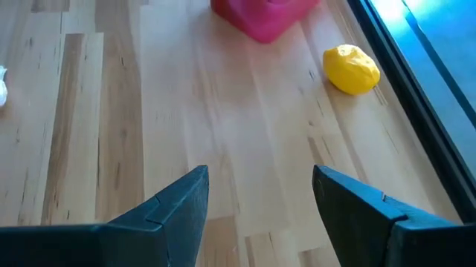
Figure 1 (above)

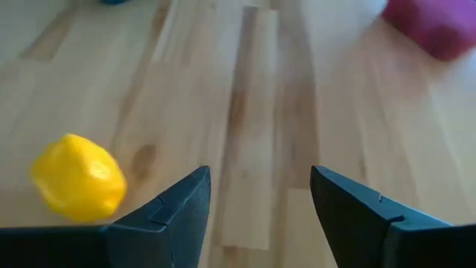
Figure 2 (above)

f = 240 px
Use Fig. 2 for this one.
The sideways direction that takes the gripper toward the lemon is left.
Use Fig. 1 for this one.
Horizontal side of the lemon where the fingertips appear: left
